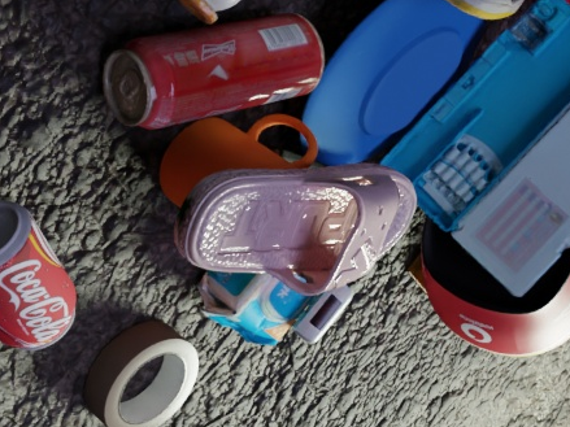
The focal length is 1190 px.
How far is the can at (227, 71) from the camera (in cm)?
89.2
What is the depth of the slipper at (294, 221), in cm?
90.0
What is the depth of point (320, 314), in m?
1.080
